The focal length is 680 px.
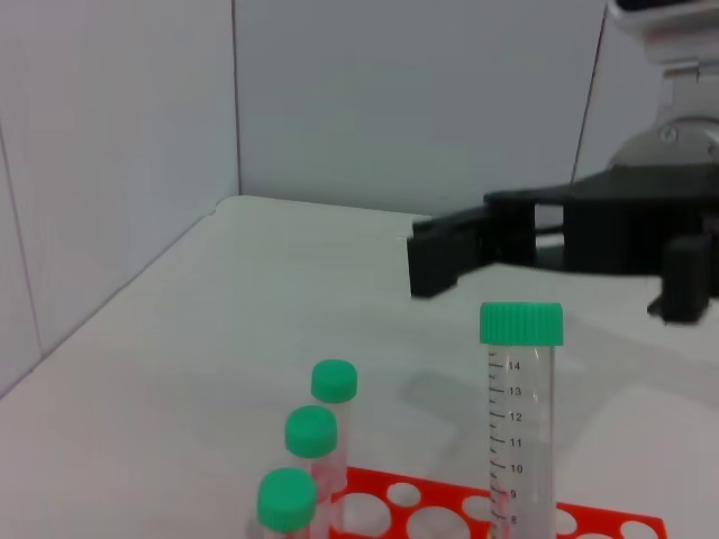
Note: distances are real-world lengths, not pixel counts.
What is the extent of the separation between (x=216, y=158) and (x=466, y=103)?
0.903ft

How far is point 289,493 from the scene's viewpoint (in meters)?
0.238

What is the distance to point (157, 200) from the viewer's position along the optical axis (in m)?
0.623

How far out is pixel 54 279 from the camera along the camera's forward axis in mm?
491

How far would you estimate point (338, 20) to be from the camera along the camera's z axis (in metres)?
0.713

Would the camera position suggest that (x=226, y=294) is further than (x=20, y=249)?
Yes

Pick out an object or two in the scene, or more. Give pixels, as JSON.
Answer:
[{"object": "tube", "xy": [520, 427]}]

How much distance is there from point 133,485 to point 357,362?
185 mm

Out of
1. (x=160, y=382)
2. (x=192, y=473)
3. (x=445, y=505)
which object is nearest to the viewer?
(x=445, y=505)

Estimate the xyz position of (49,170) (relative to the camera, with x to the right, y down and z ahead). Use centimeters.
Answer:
(-20.3, -6.9, 46.4)

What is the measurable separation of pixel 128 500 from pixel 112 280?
0.769 ft

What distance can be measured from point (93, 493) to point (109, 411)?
7.2 cm

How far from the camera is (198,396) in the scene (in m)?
0.467

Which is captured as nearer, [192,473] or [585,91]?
[192,473]

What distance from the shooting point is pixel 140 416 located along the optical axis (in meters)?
0.446

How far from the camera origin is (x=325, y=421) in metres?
0.272

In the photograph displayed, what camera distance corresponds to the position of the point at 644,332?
0.580m

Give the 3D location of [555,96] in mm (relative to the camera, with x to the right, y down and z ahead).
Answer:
(213, -185, 722)
